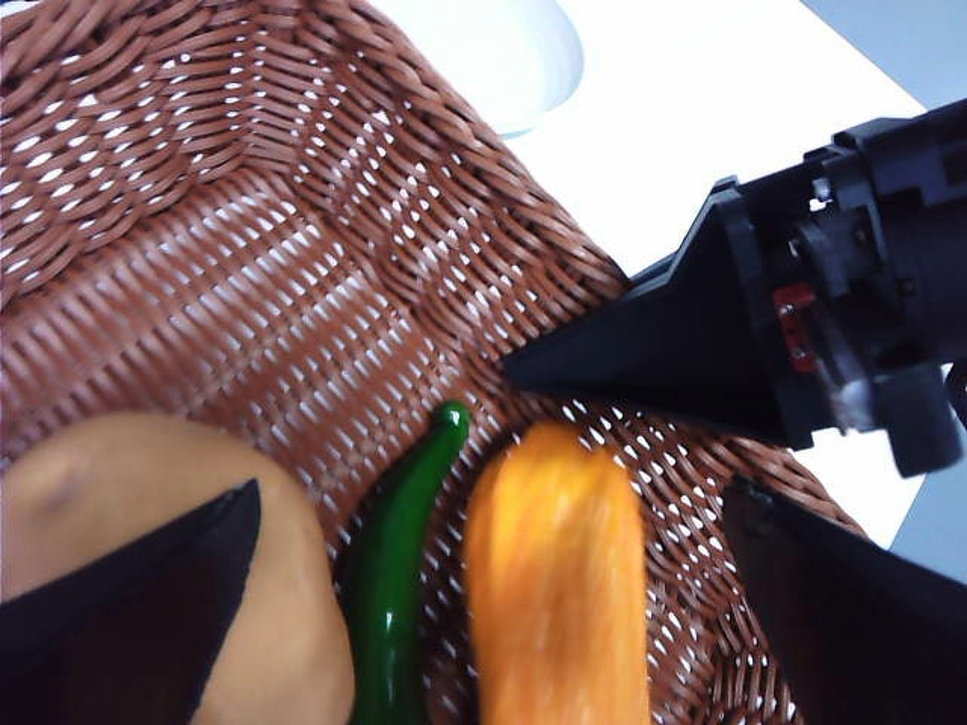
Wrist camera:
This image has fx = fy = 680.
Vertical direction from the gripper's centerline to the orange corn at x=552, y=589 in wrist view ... down
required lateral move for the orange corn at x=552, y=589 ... right
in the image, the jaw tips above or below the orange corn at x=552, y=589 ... above
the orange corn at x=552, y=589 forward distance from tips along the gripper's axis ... 5.5 centimeters
